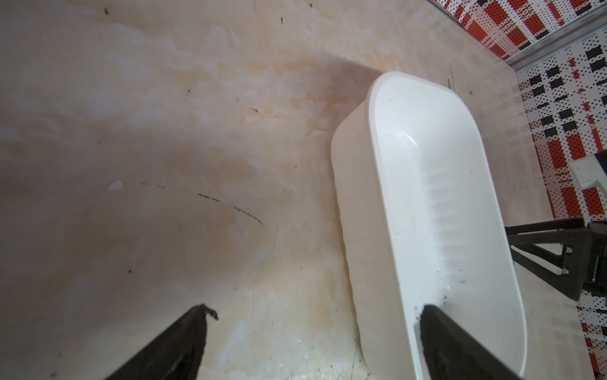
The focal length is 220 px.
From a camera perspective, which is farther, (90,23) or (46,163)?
(90,23)

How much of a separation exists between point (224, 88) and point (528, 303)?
0.498 m

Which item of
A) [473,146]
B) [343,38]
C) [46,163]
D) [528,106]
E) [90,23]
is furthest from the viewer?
[528,106]

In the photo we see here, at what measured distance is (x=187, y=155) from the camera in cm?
14.7

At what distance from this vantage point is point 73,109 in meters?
0.126

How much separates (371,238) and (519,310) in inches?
6.54

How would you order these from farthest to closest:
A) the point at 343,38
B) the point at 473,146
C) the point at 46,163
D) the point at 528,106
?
the point at 528,106
the point at 343,38
the point at 473,146
the point at 46,163

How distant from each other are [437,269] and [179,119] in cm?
27.7

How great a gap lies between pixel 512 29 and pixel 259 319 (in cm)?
77.5

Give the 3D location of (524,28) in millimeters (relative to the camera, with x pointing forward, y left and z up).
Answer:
(514, -523, 358)

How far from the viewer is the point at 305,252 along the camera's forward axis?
0.566 ft

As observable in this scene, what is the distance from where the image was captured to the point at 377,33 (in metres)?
0.284

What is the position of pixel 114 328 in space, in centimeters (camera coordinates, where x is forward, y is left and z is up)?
(11.3, 9.4, -6.4)

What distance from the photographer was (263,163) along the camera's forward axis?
0.560 ft

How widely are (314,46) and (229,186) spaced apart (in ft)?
0.536

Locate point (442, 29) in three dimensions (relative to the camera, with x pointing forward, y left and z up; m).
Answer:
(0.385, -0.244, 0.262)

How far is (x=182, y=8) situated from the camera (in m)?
0.170

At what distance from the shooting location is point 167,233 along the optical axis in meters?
0.132

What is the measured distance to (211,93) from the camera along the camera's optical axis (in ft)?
0.535

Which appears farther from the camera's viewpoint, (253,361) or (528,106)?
(528,106)

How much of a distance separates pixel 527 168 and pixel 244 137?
596 mm

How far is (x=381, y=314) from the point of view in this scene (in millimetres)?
146
